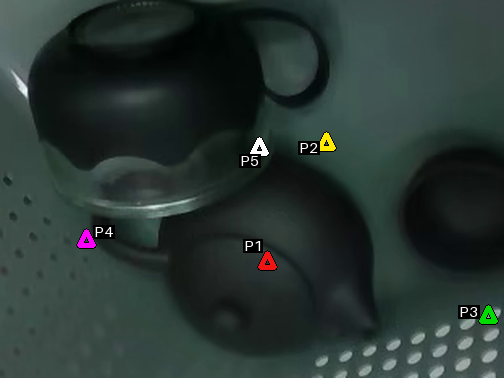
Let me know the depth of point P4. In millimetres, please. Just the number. 394
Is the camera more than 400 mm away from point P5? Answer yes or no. No.
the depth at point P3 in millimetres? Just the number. 345
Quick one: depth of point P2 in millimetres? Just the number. 358
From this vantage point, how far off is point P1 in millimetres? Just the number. 342
